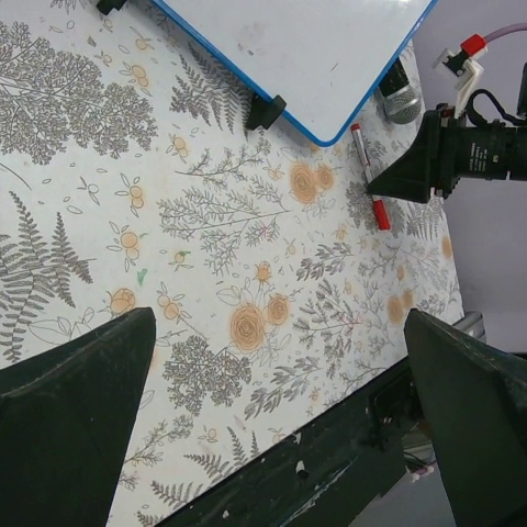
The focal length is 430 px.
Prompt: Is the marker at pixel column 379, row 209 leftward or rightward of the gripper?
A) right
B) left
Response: A) right

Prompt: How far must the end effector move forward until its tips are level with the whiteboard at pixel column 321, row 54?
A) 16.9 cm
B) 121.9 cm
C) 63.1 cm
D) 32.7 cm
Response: D) 32.7 cm

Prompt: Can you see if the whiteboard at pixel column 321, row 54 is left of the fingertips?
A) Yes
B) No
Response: B) No

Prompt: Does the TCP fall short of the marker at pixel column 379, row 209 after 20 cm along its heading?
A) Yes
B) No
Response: A) Yes

